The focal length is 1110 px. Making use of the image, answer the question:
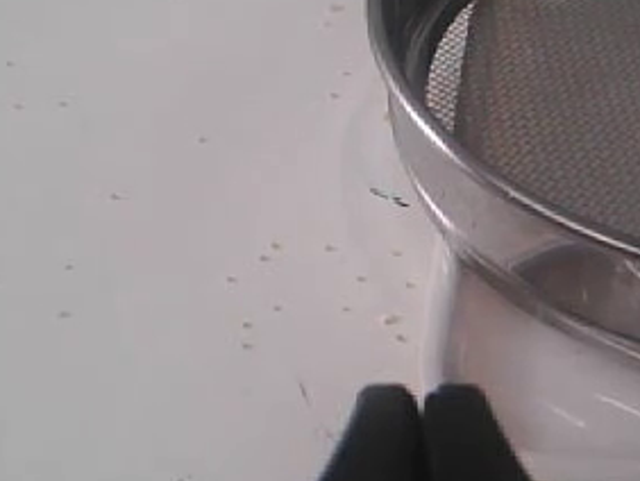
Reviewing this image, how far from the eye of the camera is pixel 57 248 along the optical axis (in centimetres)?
33.7

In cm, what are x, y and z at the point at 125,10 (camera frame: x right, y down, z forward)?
(-7.2, -8.6, 41.8)

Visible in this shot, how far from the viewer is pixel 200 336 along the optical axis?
0.31m

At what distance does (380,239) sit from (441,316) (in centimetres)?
3.7

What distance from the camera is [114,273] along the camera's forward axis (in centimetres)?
32.6

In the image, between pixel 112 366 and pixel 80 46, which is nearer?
pixel 112 366

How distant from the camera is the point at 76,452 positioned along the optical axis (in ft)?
0.94

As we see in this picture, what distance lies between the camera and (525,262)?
26.4 cm

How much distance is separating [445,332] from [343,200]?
6.2 cm

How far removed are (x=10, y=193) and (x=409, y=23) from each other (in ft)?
0.45

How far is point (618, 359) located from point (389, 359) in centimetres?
5.8

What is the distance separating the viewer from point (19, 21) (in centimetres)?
42.3

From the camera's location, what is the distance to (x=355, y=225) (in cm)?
32.5

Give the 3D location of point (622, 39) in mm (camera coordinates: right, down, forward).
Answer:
(98, -65, 352)

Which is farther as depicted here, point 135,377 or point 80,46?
point 80,46

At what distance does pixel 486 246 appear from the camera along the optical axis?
276 mm

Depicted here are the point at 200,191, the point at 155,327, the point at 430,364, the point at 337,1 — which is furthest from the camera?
the point at 337,1

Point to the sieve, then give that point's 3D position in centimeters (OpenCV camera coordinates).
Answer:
(441, 150), at (2.8, -2.1, 25.9)
